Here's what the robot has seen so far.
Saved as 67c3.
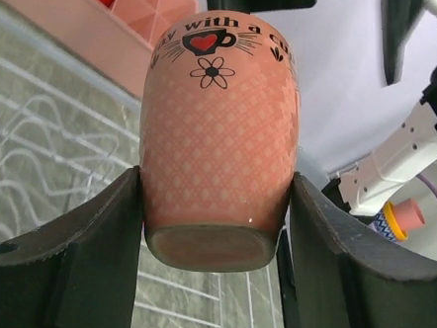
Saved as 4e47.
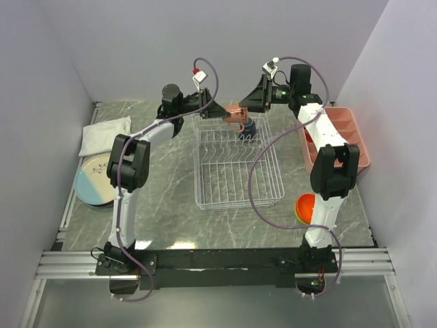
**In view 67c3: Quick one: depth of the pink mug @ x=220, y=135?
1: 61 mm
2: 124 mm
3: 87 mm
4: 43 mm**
2

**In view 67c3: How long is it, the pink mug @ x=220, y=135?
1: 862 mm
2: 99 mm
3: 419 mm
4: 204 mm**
2

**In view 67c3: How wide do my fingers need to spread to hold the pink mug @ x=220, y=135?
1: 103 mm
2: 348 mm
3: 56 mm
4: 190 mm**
3

